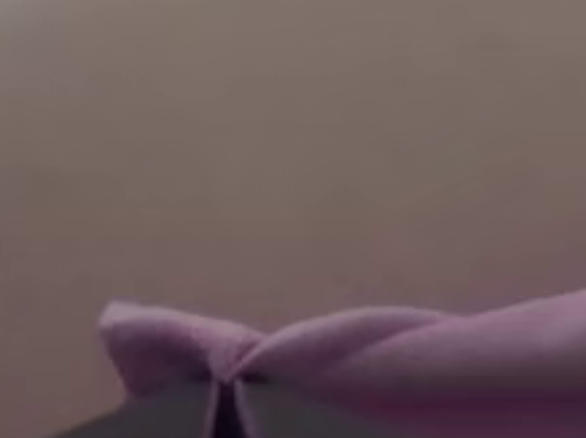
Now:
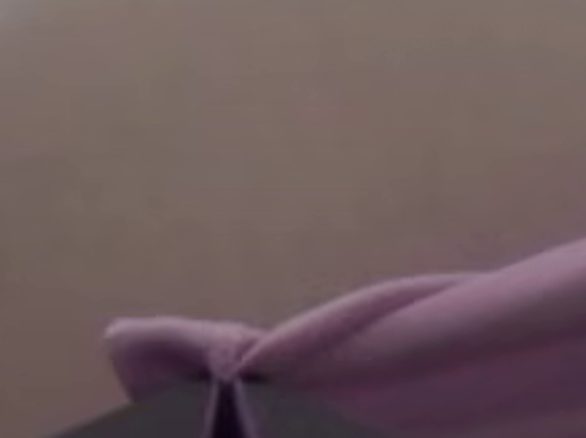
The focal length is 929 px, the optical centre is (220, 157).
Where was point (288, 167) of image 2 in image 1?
[230, 205]
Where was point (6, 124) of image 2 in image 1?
out of view
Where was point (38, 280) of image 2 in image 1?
out of view
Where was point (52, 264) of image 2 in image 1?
out of view
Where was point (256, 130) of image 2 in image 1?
[196, 165]
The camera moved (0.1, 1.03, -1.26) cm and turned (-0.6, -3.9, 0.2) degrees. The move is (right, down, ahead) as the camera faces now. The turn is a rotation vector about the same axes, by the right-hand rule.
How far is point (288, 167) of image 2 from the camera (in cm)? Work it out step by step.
Same point in image 1: (230, 205)
Lens distortion: small
Without the rotation = (230, 205) rotated by (0.6, 3.9, -0.2) degrees = (294, 195)
Shift in y = 195 - 167 = 28 px
Pixels from centre = 195 - 157 = 38 px
Depth = (focal length * move down - pixels from centre * move ahead) / shift = (929 * 1.03 - 38 * (-1.26)) / 28 = (956.87 - (-47.88)) / 28 = 1004.75 / 28 = 35.9 cm
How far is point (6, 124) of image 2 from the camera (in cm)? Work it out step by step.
Same point in image 1: out of view, so can't triangulate
Depth by eye: about 40.1 cm
